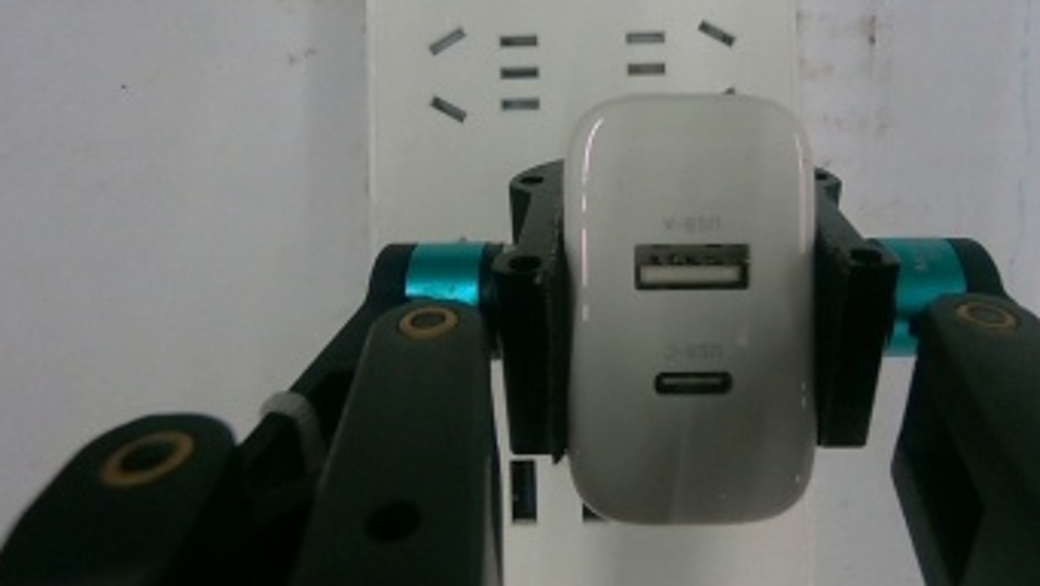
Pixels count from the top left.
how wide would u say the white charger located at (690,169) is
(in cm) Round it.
I'd estimate 3 cm.
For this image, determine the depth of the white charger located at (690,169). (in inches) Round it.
4 in from the camera.
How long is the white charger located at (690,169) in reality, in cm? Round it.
around 6 cm
